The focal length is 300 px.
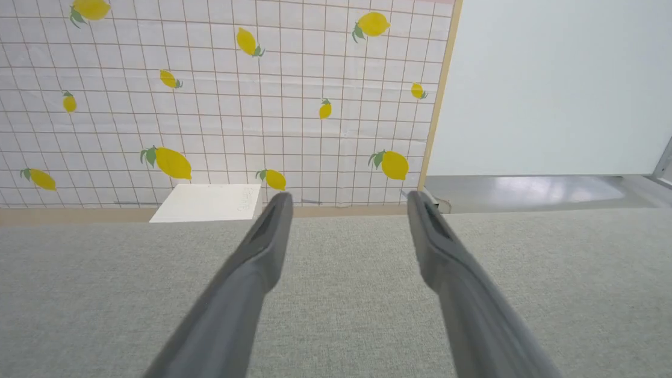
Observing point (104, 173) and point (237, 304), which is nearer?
point (237, 304)

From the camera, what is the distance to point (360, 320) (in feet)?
0.65

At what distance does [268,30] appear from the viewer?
633 millimetres

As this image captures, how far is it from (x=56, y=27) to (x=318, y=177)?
664 millimetres

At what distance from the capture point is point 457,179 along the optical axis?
1.11 metres

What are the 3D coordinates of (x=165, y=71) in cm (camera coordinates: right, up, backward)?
(-38.3, 26.3, -64.6)

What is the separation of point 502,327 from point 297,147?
73.8cm

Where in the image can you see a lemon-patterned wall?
(195,94)

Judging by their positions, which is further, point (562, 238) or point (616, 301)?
point (562, 238)

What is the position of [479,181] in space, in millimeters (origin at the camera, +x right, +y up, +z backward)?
(552, 30, -1121)

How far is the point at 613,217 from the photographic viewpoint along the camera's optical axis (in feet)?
1.18

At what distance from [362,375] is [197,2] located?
28.17 inches

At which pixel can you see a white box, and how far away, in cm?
[206, 203], 72.2 cm

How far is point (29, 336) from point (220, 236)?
0.14 meters

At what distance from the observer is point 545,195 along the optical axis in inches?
44.33

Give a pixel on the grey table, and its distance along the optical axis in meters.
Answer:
[74, 311], 0.194 meters

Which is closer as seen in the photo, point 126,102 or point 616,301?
point 616,301

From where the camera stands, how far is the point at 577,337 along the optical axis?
19.3cm

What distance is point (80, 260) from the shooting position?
241mm

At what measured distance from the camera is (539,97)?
0.97m
